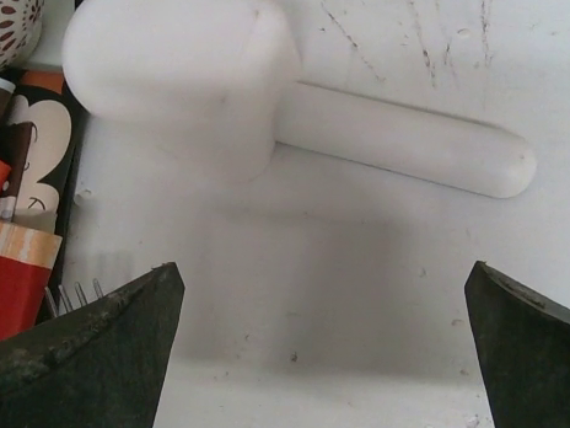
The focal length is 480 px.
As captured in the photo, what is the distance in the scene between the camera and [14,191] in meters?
0.194

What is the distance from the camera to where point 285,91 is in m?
0.192

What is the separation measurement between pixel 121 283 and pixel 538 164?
172 mm

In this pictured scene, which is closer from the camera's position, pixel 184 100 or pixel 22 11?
pixel 184 100

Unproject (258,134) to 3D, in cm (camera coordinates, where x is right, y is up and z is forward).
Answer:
(-1.0, 3.0, 18.4)

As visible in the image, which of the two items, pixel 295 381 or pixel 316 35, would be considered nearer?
pixel 295 381

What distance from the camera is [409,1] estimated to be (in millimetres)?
214

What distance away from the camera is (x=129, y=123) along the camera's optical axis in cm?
18.1

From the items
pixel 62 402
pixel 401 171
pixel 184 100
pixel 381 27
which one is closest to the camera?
pixel 62 402

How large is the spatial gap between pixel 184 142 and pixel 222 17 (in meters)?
0.047

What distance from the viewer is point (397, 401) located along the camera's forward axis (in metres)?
0.167

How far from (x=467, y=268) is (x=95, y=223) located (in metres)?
0.151

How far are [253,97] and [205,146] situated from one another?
2.5 cm

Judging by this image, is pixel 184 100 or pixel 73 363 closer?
pixel 73 363

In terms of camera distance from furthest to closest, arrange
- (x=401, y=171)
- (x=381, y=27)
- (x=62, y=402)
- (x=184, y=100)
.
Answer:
(x=381, y=27) > (x=401, y=171) > (x=184, y=100) > (x=62, y=402)

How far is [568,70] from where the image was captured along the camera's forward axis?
19.4 cm

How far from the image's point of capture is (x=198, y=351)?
0.182 meters

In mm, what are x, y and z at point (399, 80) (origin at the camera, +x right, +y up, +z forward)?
(49, 57, 204)

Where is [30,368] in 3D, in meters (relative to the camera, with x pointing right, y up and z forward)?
(-0.038, -0.023, 0.072)

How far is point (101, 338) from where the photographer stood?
92 mm

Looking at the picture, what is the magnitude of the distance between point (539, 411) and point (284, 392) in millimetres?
97

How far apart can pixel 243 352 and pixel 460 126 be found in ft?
0.388

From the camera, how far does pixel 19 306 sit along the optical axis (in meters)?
0.174
